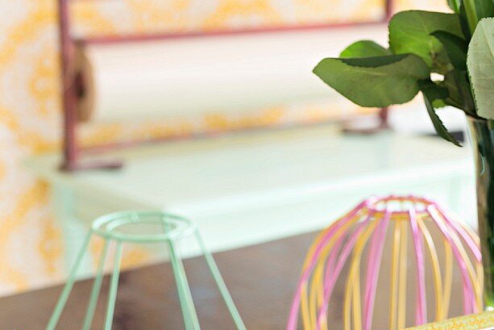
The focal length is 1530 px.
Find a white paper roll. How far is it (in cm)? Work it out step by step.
Pixel: (209, 74)
Edge pixels: (84, 90), (384, 43)
Size in the image = √((384 − 84)² + (90 − 43)²) = 304 px
Real size ≈ 40.3 cm
Distance from the camera = focal length × real size / size in the image = 1530 × 40.3 / 304 = 202.8 cm
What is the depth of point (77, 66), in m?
1.95
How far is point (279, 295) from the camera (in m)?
1.29
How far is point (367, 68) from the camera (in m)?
0.93
